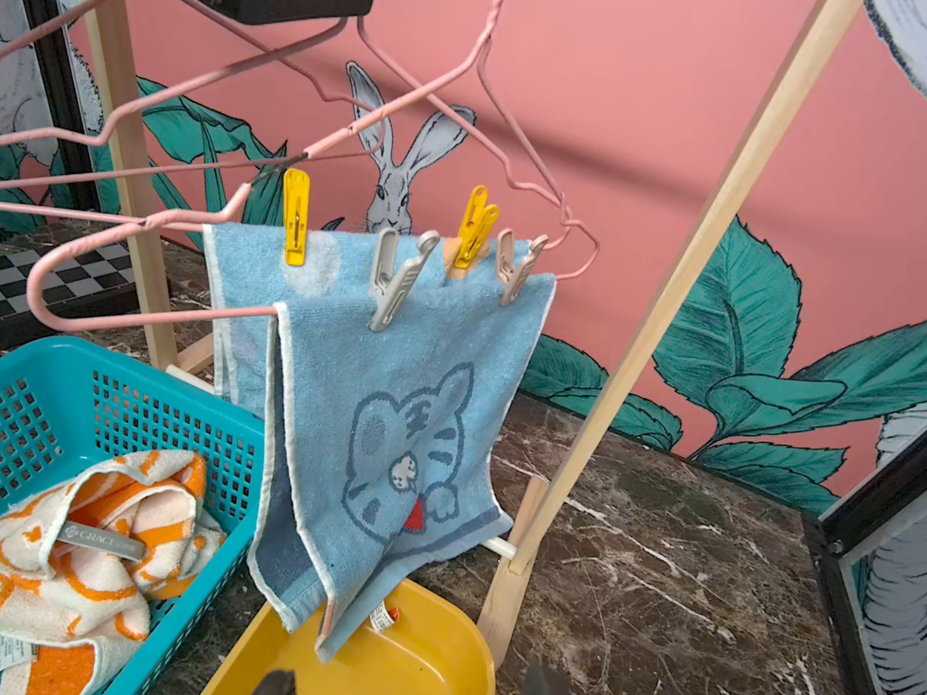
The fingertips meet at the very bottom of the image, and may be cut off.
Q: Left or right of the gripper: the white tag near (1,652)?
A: Left.
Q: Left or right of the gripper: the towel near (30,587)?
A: Left.
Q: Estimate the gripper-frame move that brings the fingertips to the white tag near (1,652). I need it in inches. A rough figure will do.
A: Left: 11 inches; down: 8 inches; forward: 7 inches.
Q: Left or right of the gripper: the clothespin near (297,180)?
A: Left.
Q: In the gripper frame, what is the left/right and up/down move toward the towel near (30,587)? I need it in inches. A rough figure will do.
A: Left: 11 inches; down: 7 inches.
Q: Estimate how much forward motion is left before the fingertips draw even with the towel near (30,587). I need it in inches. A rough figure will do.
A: Around 8 inches.
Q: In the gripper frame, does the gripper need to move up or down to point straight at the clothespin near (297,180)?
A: Up.
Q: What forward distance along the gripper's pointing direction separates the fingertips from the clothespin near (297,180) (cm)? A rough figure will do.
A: Around 21 centimeters.
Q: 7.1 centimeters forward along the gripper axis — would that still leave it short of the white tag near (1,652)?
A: Yes.
